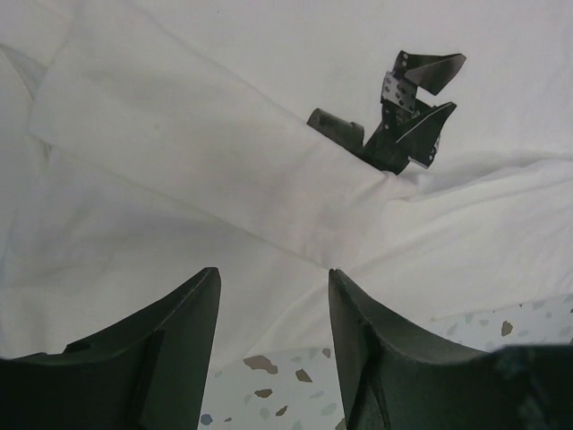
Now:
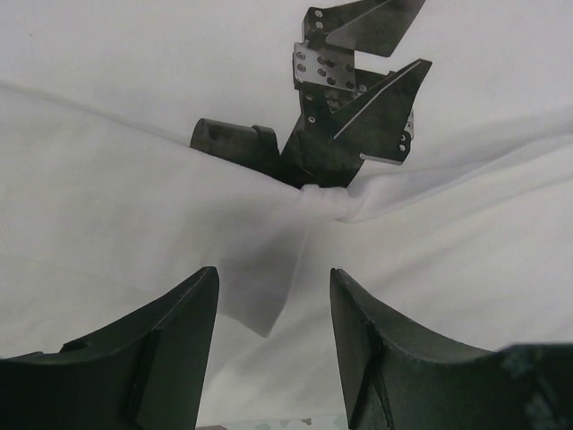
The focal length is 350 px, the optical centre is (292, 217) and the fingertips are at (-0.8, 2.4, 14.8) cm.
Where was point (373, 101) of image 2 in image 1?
[421, 123]
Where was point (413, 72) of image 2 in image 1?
[445, 109]
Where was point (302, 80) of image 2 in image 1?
[385, 97]
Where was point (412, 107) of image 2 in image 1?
[440, 132]
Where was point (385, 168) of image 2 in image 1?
[420, 169]
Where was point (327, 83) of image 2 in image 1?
[398, 104]
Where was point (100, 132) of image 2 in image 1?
[251, 100]
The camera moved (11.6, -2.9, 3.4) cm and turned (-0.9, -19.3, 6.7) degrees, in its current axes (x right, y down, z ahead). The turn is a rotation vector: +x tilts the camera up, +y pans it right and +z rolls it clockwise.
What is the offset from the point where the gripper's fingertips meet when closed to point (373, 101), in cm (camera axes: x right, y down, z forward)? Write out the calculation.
In image 1: (421, 123)
Lens distortion: small
Corrected for the turn = (421, 123) rotated by (0.9, 19.3, -6.7) degrees = (565, 71)
Shift in x = 565 - 373 = 192 px
Pixels from centre = 565 - 292 = 273 px
Depth = (focal length * move right - pixels from centre * move ahead) / shift = (350 * 11.6 - 273 * 3.4) / 192 = (4060 - 928.2) / 192 = 3131.8 / 192 = 16.3 cm
Right of the camera = (x - centre x) * depth / focal length = (373 - 292) * 16.3 / 350 = 3.8 cm
Down from the camera = (y - centre y) * depth / focal length = (101 - 217) * 16.3 / 350 = -5.4 cm
Offset = (right, down, depth) - fingertips = (3.8, -5.4, 16.3) - (-0.8, 2.4, 14.8) = (4.6, -7.8, 1.5) cm
Between the fingers? no
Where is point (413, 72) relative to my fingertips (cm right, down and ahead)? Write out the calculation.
In image 1: (445, 109)
Lens distortion: small
Corrected for the turn = (445, 109) rotated by (0.9, 19.3, -6.7) degrees = (599, 46)
Shift in x = 599 - 413 = 186 px
Pixels from centre = 599 - 292 = 307 px
Depth = (focal length * move right - pixels from centre * move ahead) / shift = (350 * 11.6 - 307 * 3.4) / 186 = (4060 - 1043.8) / 186 = 3016.2 / 186 = 16.2 cm
Right of the camera = (x - centre x) * depth / focal length = (413 - 292) * 16.2 / 350 = 5.6 cm
Down from the camera = (y - centre y) * depth / focal length = (72 - 217) * 16.2 / 350 = -6.7 cm
Offset = (right, down, depth) - fingertips = (5.6, -6.7, 16.2) - (-0.8, 2.4, 14.8) = (6.4, -9.1, 1.4) cm
Between the fingers? no
